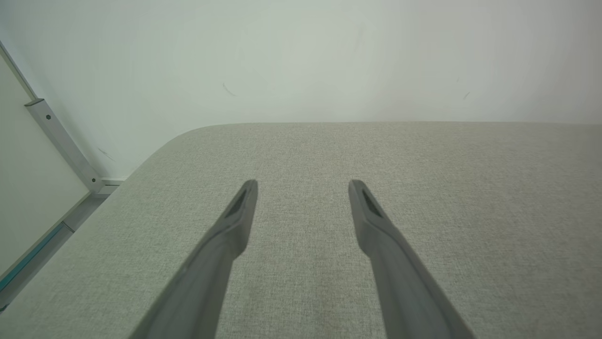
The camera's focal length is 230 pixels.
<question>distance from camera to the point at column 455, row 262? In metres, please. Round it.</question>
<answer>I'd estimate 0.18 m.</answer>
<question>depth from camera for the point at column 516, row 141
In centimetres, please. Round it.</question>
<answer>About 32 cm from the camera.</answer>
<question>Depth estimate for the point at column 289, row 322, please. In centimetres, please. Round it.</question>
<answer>Maybe 16 cm.</answer>
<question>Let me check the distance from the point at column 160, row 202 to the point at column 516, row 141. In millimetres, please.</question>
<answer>Straight line: 485 mm.</answer>
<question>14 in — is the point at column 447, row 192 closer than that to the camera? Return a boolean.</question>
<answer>True</answer>
